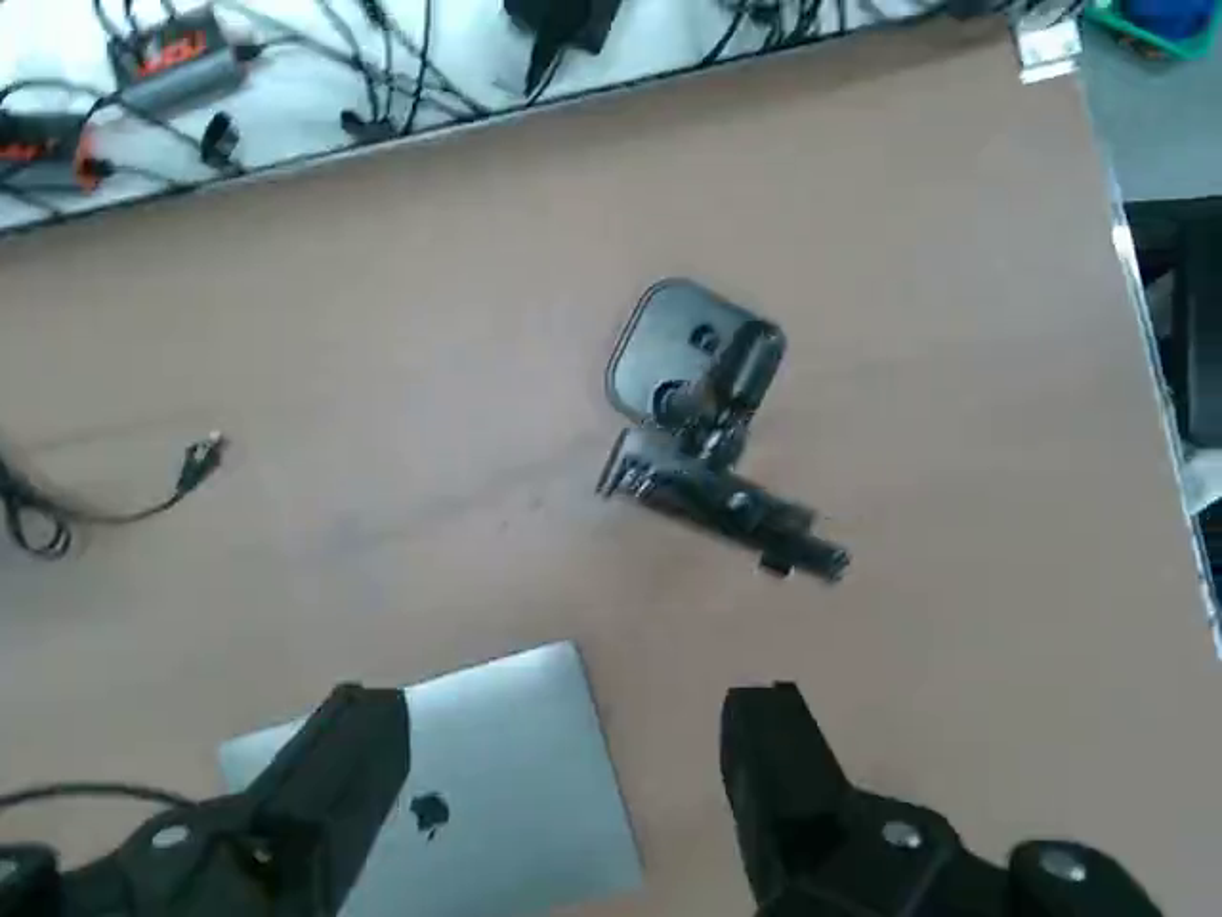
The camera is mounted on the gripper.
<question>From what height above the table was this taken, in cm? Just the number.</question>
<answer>61.8</answer>
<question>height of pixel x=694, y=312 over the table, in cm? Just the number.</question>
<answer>1.8</answer>
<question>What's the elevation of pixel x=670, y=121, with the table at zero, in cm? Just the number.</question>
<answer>0.0</answer>
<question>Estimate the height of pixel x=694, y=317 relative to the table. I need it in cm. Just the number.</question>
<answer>1.8</answer>
